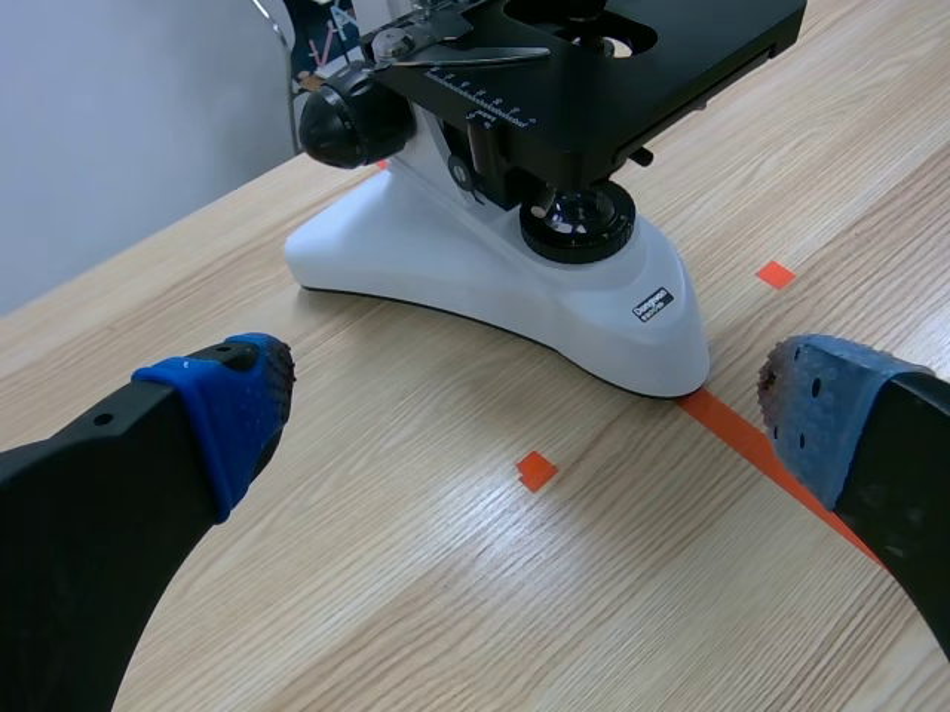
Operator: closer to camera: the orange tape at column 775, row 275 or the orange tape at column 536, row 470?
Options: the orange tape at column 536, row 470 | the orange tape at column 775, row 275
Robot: the orange tape at column 536, row 470
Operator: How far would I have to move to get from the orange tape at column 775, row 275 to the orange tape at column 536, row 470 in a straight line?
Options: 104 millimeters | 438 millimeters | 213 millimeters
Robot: 213 millimeters
